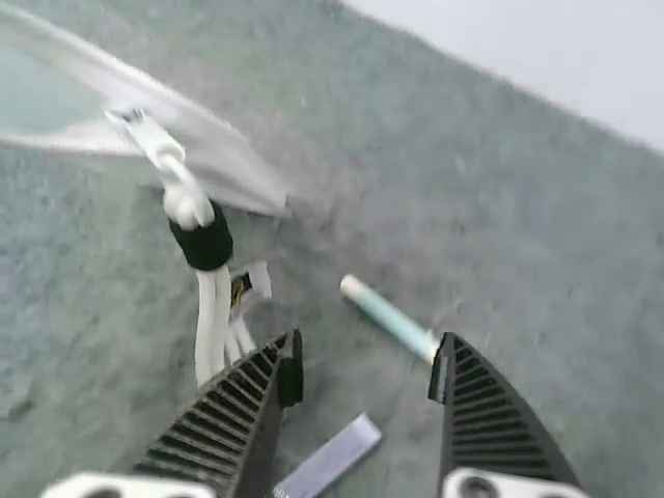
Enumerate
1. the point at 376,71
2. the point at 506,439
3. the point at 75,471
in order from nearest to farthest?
the point at 506,439, the point at 75,471, the point at 376,71

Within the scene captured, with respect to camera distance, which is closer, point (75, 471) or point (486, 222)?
point (75, 471)

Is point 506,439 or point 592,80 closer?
point 506,439

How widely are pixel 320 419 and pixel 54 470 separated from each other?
0.142 m

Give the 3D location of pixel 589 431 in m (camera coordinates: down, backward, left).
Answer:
(0.101, -0.261, -0.138)

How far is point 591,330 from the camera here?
29.2cm

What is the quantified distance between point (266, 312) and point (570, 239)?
0.706 feet

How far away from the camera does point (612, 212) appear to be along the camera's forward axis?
0.342 m

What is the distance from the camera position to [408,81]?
41.4cm

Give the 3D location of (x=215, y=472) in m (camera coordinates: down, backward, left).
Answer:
(0.039, -0.082, 0.022)

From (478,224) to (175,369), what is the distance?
0.222 metres

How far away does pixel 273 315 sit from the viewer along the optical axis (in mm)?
293

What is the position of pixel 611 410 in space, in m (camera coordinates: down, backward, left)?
(0.091, -0.266, -0.153)

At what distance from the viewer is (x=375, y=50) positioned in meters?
0.433

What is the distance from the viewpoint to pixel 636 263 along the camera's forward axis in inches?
12.58

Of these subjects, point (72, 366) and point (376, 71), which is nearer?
point (72, 366)

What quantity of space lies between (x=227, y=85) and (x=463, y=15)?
20.8cm

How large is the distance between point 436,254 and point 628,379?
134mm

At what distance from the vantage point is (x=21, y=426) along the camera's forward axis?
256 mm

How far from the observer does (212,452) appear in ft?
0.278

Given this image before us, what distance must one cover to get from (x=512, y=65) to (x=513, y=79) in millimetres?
11

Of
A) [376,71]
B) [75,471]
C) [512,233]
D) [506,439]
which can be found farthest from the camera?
[376,71]

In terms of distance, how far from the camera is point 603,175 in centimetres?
36.0
